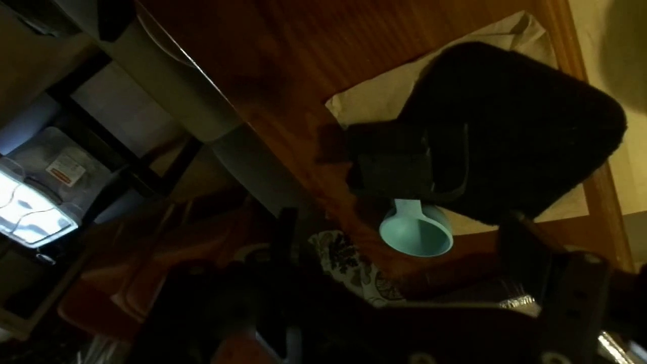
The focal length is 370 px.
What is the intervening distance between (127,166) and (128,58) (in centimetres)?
51.6

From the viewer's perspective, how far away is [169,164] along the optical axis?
212.0 centimetres

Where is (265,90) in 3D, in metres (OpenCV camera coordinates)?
(-0.053, -0.081, 0.321)

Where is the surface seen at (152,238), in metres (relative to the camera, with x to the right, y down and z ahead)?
(-1.032, 0.327, 2.208)

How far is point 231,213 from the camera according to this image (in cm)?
186.0

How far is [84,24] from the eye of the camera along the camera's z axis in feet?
3.293

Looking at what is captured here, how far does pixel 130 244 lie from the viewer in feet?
7.678

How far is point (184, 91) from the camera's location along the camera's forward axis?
1152mm

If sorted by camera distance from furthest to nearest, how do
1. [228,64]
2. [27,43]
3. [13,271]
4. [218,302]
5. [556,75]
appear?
[13,271], [27,43], [228,64], [556,75], [218,302]

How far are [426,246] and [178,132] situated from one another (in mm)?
1807

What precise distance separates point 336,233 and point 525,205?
3.730 ft

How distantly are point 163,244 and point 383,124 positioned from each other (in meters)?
2.014

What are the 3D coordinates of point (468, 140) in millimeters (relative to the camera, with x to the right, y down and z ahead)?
(114, -35, 299)

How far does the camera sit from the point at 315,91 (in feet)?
1.024

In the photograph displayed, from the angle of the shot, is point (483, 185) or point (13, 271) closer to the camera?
point (483, 185)

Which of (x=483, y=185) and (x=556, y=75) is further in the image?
(x=483, y=185)

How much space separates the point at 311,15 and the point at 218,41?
81mm

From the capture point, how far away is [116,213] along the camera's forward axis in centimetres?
176.9

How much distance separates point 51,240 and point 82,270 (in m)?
1.230

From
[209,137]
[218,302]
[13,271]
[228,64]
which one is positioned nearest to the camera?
[218,302]

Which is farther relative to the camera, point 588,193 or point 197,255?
point 197,255

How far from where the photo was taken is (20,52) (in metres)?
1.812

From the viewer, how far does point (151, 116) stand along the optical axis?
6.209 ft
